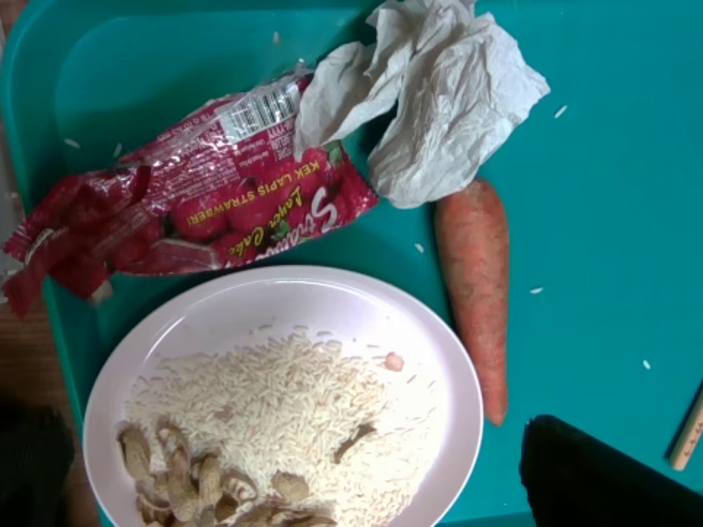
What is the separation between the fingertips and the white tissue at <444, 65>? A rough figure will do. ~0.11 metres
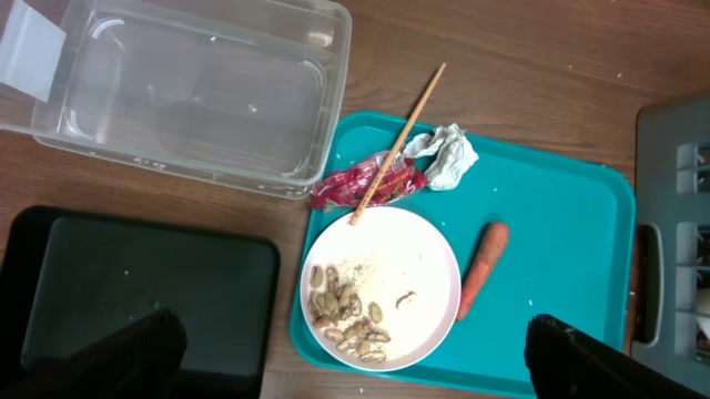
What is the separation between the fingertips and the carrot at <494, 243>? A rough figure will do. ~0.37 metres
